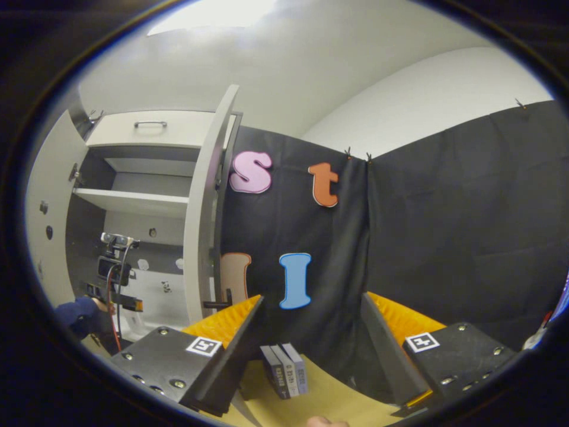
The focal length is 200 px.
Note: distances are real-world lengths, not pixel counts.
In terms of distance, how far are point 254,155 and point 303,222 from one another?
0.442 meters

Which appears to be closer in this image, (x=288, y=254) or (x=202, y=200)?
(x=202, y=200)

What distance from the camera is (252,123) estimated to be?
7.820ft

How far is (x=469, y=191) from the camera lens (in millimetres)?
494

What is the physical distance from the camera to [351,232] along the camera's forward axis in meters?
0.874

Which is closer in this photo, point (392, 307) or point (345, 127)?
point (392, 307)

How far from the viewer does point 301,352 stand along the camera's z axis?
0.652 m

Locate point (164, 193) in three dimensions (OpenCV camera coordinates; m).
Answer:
(-0.490, -0.094, 0.649)

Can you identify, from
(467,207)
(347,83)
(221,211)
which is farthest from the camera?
(347,83)

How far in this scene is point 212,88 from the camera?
1.605 meters

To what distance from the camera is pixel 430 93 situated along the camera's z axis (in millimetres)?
816

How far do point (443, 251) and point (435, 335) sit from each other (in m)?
0.744

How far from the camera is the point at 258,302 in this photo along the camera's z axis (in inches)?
5.39

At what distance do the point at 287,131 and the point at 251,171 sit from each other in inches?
82.98

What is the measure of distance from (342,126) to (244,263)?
5.938 feet

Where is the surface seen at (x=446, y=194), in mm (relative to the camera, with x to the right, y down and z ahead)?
(705, -103, 603)

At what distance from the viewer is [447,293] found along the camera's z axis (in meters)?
0.451

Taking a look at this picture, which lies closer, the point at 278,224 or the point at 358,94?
the point at 278,224

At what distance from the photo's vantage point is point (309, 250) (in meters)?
0.819

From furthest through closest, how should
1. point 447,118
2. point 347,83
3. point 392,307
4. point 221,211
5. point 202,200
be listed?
point 347,83
point 447,118
point 221,211
point 202,200
point 392,307

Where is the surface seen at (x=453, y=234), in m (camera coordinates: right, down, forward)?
(0.665, 0.094, 0.524)

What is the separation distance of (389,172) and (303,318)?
39.26 inches

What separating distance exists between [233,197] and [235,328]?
0.736m
